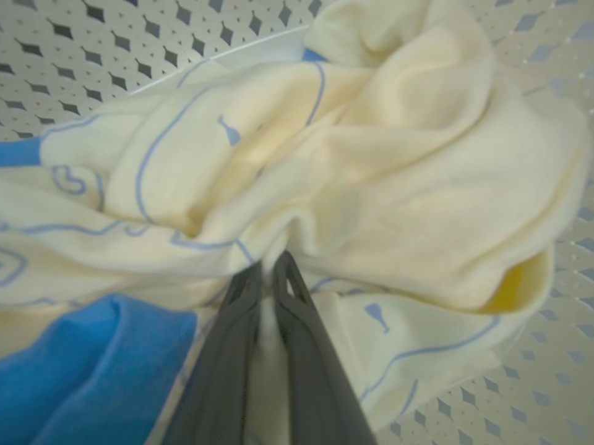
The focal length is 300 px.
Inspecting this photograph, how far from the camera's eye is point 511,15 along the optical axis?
0.13m

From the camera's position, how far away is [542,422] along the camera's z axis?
0.553 ft

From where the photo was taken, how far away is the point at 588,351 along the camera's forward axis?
0.537ft

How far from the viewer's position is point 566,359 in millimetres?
166

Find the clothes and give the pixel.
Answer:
(370, 155)

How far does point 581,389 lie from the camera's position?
166mm

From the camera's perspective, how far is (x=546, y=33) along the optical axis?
0.436ft

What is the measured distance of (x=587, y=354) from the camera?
6.45 inches
